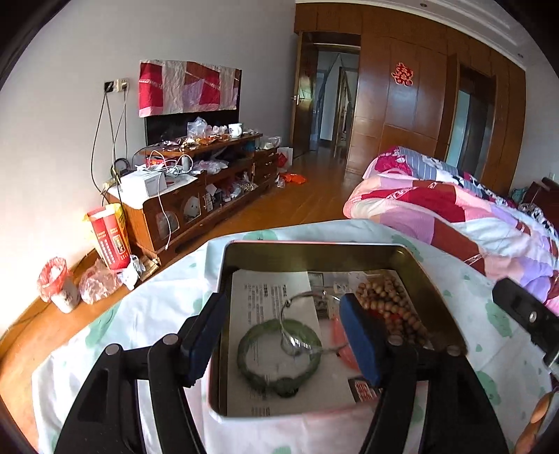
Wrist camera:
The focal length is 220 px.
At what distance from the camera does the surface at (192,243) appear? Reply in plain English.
About 121.8 centimetres.

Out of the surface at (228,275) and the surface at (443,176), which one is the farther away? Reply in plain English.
The surface at (443,176) sits farther back.

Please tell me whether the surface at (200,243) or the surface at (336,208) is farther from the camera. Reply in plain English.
I think the surface at (336,208).

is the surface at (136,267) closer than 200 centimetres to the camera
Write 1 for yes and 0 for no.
1

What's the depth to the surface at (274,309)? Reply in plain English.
I'd estimate 19.2 centimetres.

